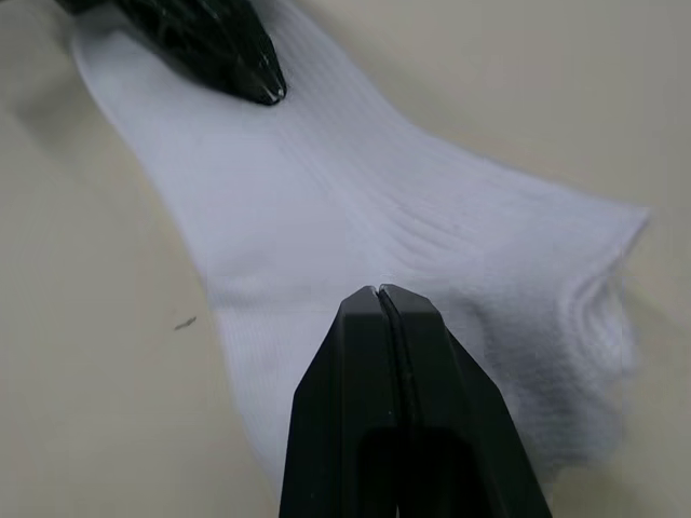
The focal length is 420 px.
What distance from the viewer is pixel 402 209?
0.123m

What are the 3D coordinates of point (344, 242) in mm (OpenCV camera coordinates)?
(0, -4, 121)

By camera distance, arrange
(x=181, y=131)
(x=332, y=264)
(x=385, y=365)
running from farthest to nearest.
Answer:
(x=181, y=131)
(x=332, y=264)
(x=385, y=365)

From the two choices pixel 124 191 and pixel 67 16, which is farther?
pixel 67 16

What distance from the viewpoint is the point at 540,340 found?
82mm

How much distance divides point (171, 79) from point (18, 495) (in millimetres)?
138

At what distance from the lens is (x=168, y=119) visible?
0.154 m

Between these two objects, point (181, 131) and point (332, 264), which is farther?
point (181, 131)

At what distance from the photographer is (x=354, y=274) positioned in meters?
0.114

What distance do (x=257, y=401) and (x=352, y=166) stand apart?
7.7cm

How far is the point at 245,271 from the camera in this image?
4.79 inches

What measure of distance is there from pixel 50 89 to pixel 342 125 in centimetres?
12.2

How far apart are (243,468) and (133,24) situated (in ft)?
0.506

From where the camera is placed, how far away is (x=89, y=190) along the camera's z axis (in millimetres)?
141

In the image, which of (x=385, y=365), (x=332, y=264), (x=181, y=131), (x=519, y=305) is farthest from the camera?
(x=181, y=131)

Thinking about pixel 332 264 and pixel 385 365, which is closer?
pixel 385 365

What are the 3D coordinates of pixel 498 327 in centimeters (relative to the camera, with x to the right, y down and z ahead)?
(3.2, 1.5, 8.8)

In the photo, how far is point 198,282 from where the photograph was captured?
12.2cm

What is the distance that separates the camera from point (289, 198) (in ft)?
0.437

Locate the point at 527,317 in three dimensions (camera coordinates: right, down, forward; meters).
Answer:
(0.037, 0.012, 0.085)

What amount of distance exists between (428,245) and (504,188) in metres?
0.032

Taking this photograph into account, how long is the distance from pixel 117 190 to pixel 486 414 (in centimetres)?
13.4

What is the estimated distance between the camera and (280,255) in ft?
0.401
